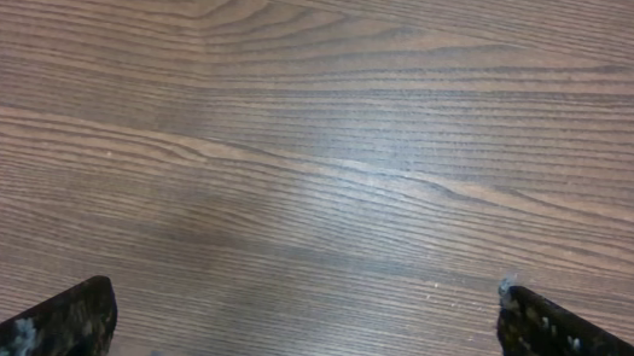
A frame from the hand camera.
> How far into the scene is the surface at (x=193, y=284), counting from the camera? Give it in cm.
30.0 centimeters
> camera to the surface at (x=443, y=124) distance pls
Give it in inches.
12.5 inches
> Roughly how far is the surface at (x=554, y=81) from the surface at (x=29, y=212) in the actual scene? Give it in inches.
17.1 inches
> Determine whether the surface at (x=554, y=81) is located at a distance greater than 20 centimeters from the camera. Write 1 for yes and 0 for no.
1
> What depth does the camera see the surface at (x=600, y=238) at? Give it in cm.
31.9 centimeters
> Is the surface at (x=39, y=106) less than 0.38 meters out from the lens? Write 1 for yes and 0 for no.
1
